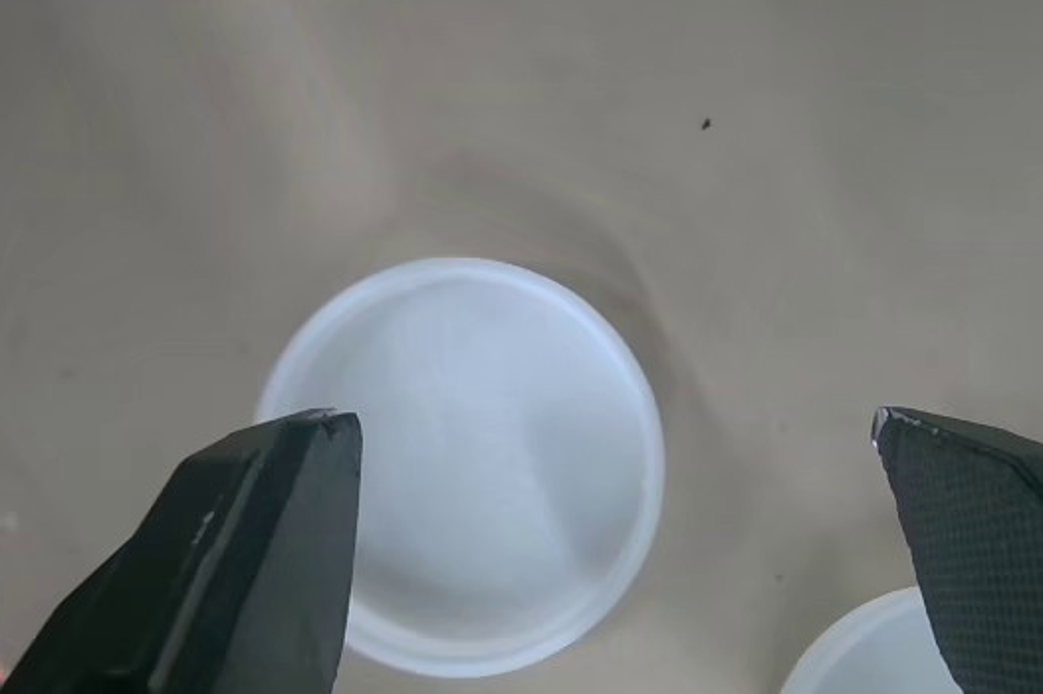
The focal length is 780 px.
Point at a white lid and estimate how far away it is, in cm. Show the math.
Location: (474, 461)
Opposite edges: (401, 265), (552, 653)
Span in pixels = √((552 − 401)² + (653 − 265)²) = 416 px
Real span ≈ 7.3 cm
Distance from the camera = focal length × real span / span in pixels = 780 × 7.3 / 416 = 13.7 cm
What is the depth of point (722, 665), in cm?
13.9
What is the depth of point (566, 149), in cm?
14.8
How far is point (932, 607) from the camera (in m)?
0.091
